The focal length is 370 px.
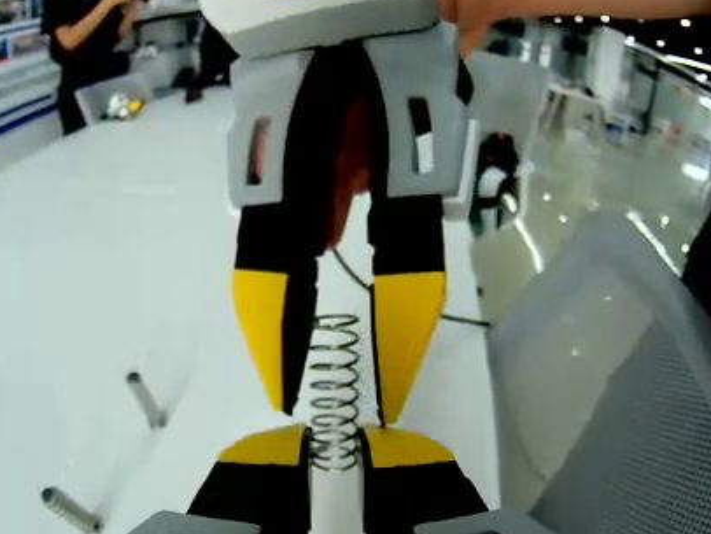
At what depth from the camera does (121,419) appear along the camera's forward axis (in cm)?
23.5

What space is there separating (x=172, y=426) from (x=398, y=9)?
293 mm

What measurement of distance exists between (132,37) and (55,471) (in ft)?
9.995

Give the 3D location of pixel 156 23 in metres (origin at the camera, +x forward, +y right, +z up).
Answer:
(2.052, -1.458, 1.828)

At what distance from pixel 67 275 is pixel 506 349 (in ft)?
1.666

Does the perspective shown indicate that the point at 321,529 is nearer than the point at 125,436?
Yes

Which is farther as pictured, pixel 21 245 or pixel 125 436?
pixel 21 245

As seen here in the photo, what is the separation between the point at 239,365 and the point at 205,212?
0.971 feet

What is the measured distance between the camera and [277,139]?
118 millimetres

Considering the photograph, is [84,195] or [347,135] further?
[84,195]

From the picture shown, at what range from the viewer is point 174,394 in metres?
0.265

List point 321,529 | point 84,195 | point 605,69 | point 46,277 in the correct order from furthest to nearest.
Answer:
point 605,69
point 84,195
point 46,277
point 321,529

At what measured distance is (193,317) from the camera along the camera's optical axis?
1.112 feet

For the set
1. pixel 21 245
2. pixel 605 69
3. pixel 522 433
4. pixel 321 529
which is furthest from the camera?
pixel 605 69

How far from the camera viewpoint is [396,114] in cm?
10.8

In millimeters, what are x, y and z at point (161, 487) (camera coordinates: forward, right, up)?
(198, -129, -155)

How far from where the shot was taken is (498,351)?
33.5 centimetres

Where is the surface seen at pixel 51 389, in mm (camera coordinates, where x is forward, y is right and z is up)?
(237, -268, -115)

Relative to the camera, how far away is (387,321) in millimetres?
103

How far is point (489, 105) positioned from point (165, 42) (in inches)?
94.29

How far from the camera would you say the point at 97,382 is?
25.7 centimetres

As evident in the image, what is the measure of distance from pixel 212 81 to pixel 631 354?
93.39 inches

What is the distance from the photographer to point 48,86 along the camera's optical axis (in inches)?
62.36
